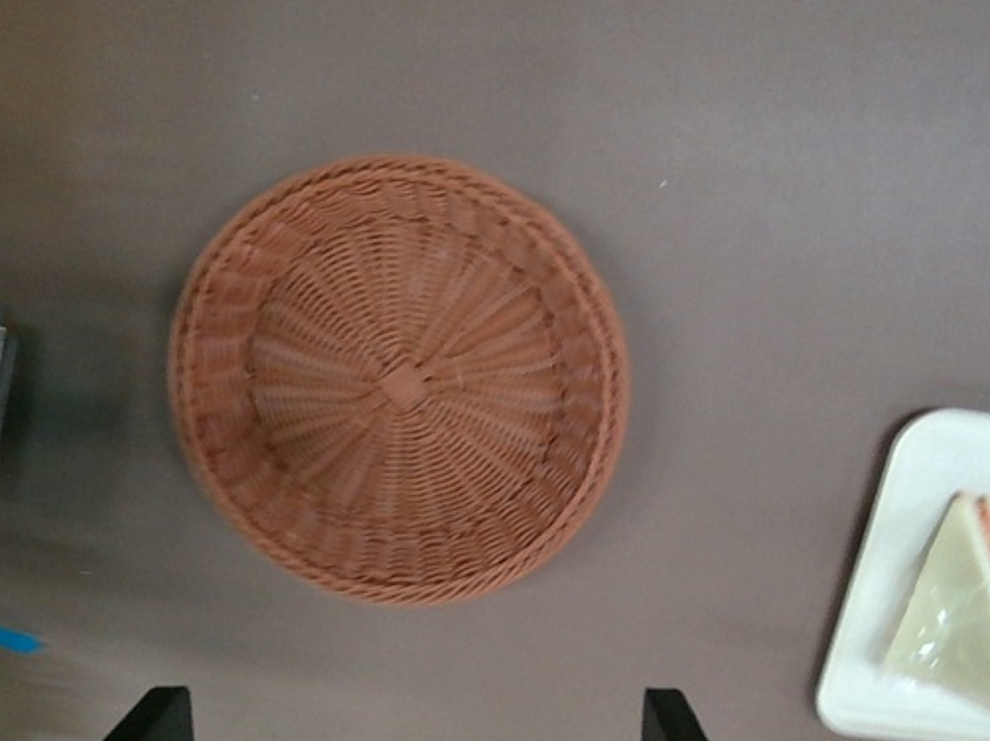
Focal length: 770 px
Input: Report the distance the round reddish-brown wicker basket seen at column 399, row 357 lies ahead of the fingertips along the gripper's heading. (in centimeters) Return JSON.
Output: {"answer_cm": 37}
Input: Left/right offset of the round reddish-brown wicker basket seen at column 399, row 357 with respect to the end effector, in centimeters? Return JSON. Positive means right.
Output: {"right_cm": -4}
